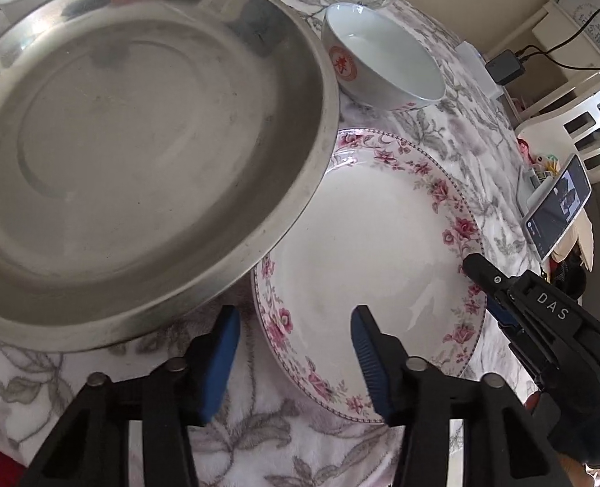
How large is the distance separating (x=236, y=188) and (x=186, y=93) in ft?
0.215

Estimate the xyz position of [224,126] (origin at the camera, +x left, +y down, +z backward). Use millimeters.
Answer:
(39, -61, -131)

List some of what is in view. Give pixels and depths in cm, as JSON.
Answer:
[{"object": "large steel pan", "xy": [113, 147], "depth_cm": 10.6}]

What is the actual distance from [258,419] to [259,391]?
0.055 feet

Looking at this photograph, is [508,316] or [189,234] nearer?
[189,234]

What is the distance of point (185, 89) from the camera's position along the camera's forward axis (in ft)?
0.411

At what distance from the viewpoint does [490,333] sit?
0.698 ft

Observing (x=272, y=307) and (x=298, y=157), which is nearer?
(x=298, y=157)

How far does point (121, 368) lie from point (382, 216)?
0.185m

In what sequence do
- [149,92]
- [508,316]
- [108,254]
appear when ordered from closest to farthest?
[108,254] → [149,92] → [508,316]

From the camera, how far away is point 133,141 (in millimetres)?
110

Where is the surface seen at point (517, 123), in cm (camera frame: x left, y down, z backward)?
(-44.4, -24.2, -39.3)

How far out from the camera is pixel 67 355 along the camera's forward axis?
0.315 ft

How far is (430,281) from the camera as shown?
192 mm

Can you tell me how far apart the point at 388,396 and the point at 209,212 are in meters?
0.099

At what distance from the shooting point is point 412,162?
0.609 feet

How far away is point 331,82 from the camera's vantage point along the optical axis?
0.116m

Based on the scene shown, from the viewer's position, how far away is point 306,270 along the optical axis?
0.156 m
